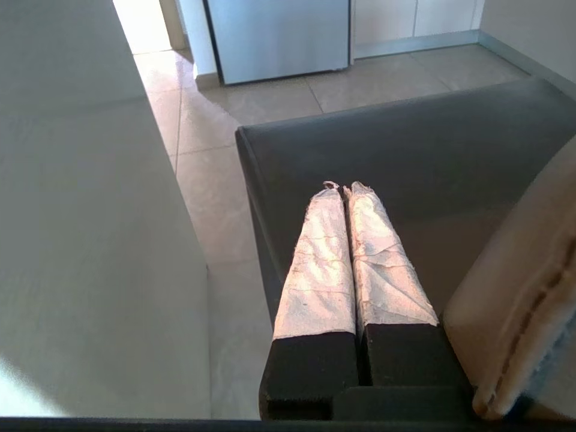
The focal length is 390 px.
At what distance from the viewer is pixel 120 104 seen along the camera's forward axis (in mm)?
590

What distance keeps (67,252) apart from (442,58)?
2.109m

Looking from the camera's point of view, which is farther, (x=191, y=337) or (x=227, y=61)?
(x=227, y=61)

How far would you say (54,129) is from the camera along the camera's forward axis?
370 mm

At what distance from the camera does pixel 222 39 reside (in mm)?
1780

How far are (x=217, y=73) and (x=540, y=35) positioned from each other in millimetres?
1457

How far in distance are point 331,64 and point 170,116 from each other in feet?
2.671

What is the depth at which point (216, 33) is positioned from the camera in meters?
1.760

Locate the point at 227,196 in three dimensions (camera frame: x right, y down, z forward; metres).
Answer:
(-0.198, -0.065, 1.321)

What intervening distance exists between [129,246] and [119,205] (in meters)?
0.055

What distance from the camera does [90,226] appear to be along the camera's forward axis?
1.354ft

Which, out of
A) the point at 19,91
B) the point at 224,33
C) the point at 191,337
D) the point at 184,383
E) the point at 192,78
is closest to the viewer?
the point at 19,91

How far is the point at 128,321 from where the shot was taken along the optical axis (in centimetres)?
46.7

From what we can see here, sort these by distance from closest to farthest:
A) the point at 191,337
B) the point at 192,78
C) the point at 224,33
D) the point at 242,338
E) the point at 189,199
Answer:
the point at 191,337, the point at 242,338, the point at 189,199, the point at 224,33, the point at 192,78

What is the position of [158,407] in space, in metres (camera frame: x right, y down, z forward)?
(-0.167, 0.247, 0.509)

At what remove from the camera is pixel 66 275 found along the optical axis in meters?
0.345

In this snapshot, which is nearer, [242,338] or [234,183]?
[242,338]

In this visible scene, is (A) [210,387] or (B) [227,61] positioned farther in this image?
(B) [227,61]

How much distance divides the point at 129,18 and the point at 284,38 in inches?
53.28

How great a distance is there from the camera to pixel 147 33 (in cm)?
246.3

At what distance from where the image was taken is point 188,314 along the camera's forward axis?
0.772m

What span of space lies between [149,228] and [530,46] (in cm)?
182.0

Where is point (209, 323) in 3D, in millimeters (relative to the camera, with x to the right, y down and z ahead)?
(-190, 262, 961)
